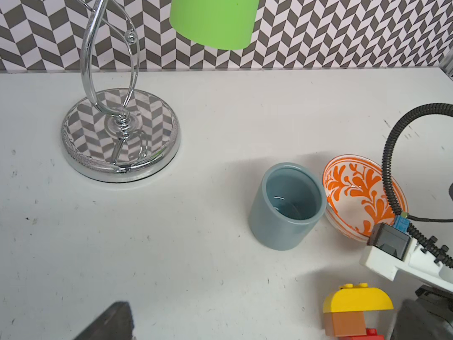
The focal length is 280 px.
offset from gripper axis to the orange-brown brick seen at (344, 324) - right: 9.4 centimeters, then down: 18.7 centimeters
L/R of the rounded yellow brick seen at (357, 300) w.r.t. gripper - right
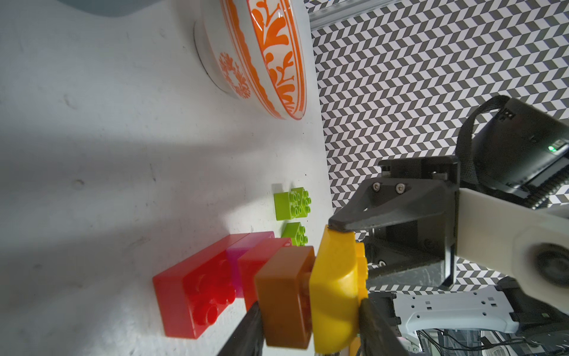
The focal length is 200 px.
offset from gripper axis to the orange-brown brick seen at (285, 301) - left: 0.7 centimeters, then up: 1.7 centimeters
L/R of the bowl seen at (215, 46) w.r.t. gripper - left
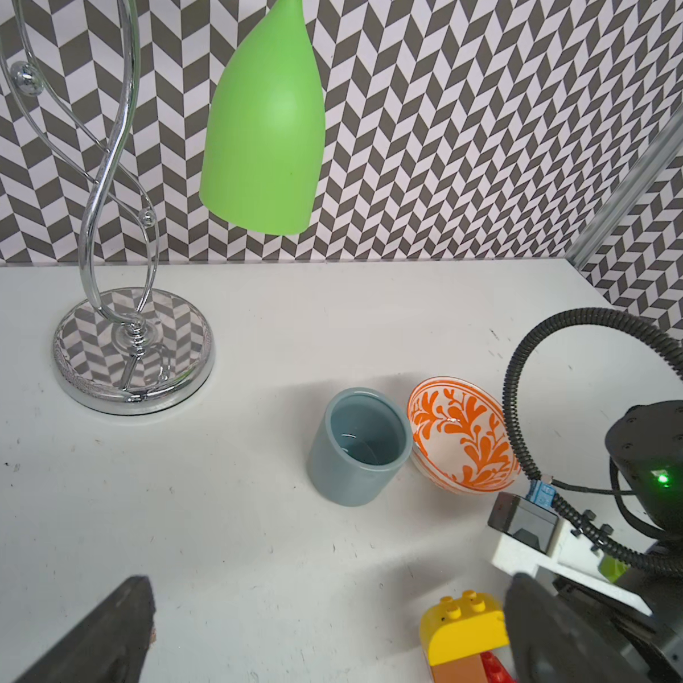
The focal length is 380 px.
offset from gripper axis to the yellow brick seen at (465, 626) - right: 10.1 centimeters, then down: 16.6 centimeters
